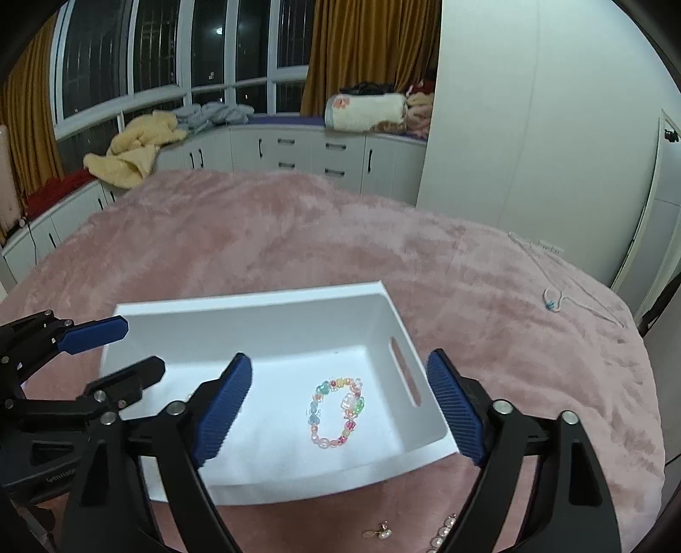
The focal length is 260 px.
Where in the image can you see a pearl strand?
(443, 534)

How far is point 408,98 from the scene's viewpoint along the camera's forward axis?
1153 mm

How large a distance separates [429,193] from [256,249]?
871 mm

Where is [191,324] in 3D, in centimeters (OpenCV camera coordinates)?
(-14.7, 4.1, 22.6)

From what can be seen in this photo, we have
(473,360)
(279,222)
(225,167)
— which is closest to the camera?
(473,360)

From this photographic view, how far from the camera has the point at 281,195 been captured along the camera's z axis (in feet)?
1.72

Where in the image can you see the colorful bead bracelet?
(336,413)

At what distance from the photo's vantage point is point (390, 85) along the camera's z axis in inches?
54.28

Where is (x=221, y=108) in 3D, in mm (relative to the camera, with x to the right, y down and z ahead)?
(-864, -1263, 1441)

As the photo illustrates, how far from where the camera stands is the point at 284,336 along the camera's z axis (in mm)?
275

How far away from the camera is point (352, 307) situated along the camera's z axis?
10.68 inches

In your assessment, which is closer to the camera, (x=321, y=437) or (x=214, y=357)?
(x=321, y=437)

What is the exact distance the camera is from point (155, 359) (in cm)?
11.5

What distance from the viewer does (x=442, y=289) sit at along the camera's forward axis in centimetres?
39.9

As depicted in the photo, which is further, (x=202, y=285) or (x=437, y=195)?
(x=437, y=195)

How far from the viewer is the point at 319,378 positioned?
28.9cm

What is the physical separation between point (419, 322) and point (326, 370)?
0.483 ft

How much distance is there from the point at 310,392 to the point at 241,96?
2.77 meters

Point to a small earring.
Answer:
(379,532)

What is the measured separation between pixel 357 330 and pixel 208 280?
9.20 inches
